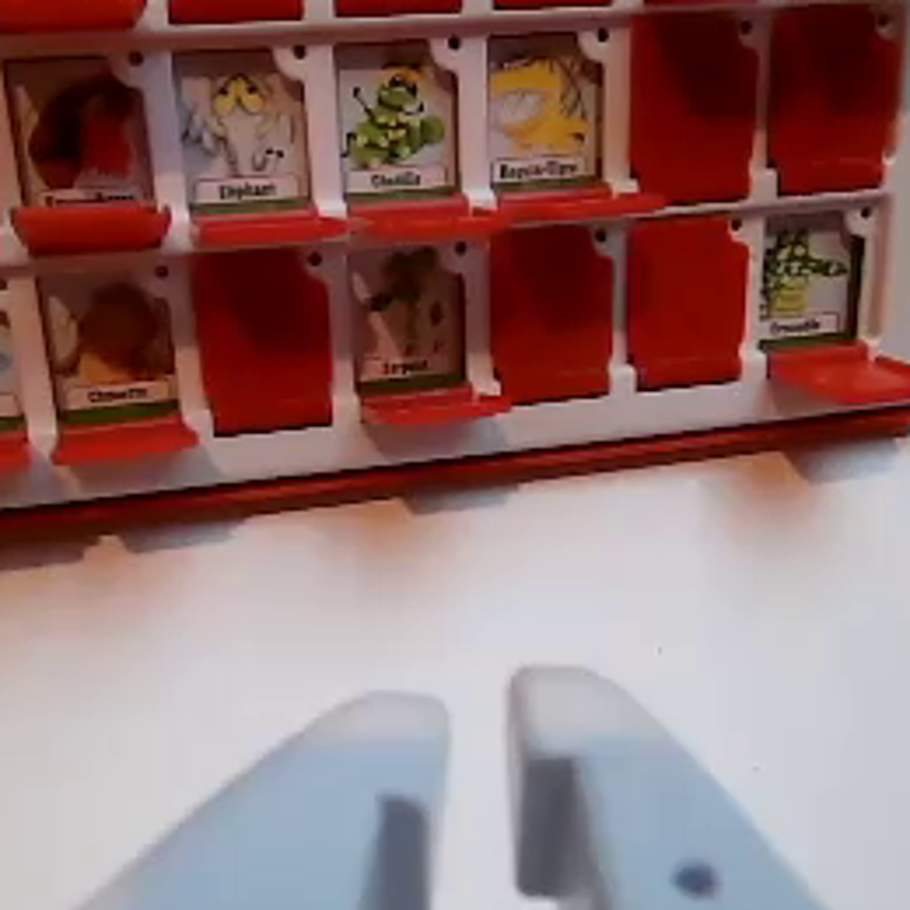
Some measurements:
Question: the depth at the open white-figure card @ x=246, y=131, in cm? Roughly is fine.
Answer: 24

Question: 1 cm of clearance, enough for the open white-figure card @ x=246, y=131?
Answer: no

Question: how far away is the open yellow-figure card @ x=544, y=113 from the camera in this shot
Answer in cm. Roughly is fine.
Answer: 25

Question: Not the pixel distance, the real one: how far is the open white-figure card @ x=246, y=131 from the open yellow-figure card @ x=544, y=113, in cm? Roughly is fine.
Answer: 6

